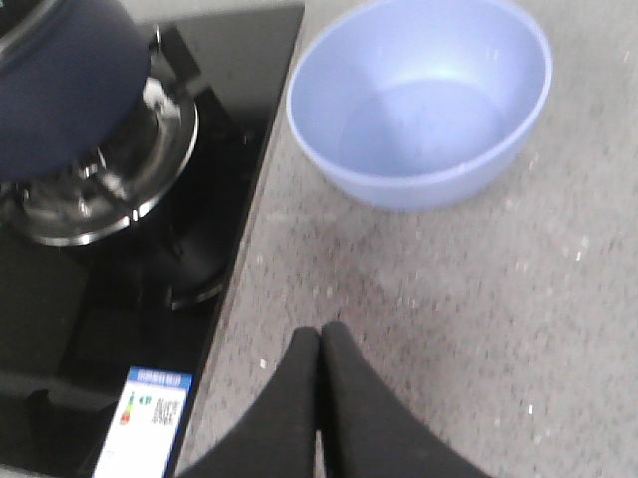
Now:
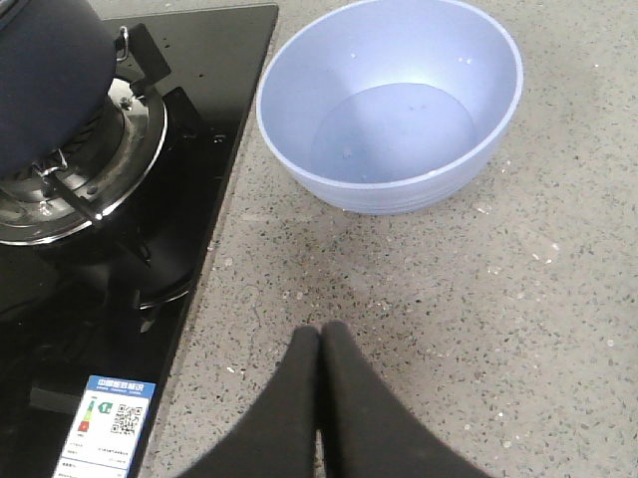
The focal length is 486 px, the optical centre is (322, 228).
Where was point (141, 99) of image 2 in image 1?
[173, 100]
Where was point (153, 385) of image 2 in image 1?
[190, 378]
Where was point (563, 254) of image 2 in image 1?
[593, 249]
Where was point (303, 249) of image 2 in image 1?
[332, 245]
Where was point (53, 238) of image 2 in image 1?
[92, 238]
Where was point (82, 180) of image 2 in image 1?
[118, 181]
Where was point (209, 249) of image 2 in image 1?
[241, 246]
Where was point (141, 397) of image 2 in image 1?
[178, 391]
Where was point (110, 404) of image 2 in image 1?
[149, 398]
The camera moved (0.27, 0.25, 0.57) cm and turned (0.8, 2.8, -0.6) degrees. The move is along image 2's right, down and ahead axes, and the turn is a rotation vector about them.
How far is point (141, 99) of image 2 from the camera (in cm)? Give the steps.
Match in image 1: (173, 100)
Lens distortion: small
With the camera's turn undone = (173, 100) rotated by (-0.8, -2.8, 0.6) degrees = (149, 104)
Shift in x = 149 − 141 = 8 px, too small to triangulate
Depth ≈ 40.3 cm
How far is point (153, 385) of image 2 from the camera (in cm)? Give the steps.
Match in image 1: (190, 378)
Lens distortion: small
With the camera's turn undone = (190, 378) rotated by (-0.8, -2.8, 0.6) degrees = (162, 386)
Shift in x = 162 − 153 = 9 px, too small to triangulate
Depth ≈ 28.4 cm
